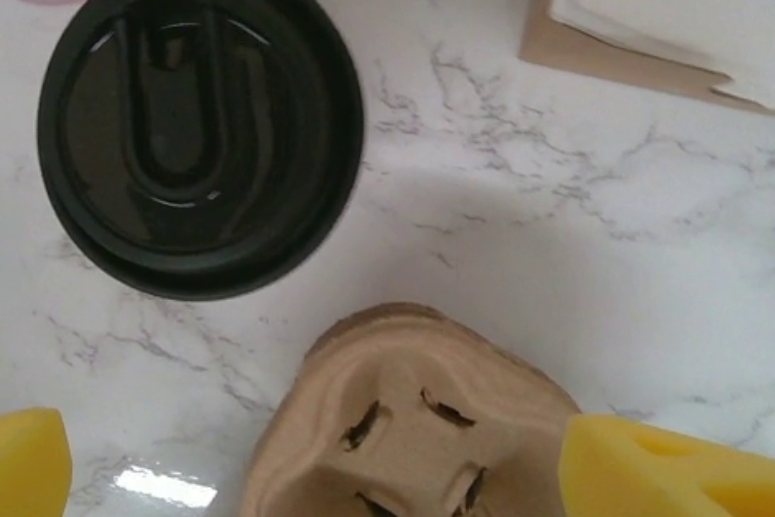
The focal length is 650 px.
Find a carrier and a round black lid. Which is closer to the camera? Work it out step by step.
Carrier: pixel (443, 468), depth ≈ 23.6 cm
Round black lid: pixel (199, 122), depth ≈ 15.5 cm
Depths: 15.5 < 23.6
Answer: round black lid
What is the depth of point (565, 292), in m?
0.265
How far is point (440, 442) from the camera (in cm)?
23.7
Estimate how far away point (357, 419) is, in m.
0.230
